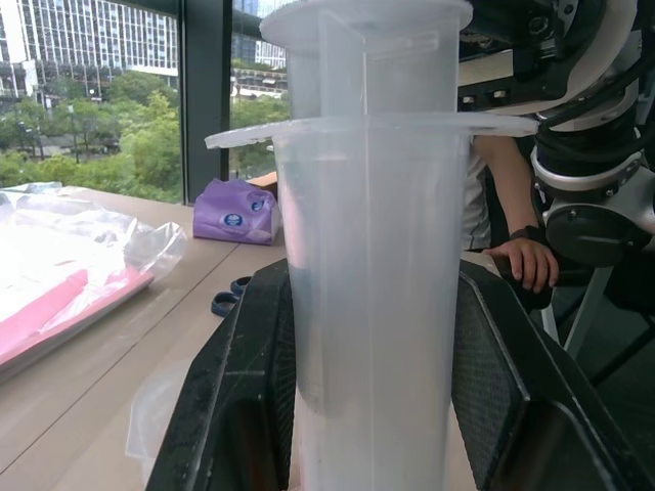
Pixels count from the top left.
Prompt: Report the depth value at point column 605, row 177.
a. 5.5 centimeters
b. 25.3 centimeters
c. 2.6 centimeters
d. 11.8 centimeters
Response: b.

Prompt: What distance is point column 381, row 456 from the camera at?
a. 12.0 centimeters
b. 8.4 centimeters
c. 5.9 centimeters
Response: b.

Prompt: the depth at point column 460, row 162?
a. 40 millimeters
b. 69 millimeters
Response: b.

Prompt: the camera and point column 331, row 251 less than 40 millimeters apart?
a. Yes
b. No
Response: b.

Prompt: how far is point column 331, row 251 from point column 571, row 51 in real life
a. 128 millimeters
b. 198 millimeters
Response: a.

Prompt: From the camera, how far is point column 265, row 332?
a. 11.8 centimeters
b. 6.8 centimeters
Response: b.

